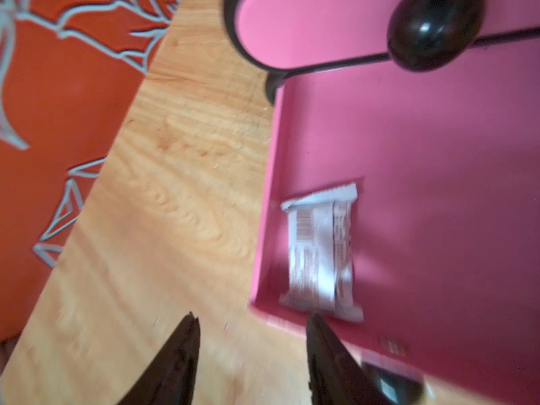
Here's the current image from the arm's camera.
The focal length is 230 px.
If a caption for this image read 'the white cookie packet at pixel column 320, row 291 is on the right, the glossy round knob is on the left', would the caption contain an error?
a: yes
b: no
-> a
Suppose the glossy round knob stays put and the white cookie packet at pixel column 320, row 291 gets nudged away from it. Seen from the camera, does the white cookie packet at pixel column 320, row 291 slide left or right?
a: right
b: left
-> b
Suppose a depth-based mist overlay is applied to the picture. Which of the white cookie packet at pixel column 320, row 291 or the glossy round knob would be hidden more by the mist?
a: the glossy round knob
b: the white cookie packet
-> b
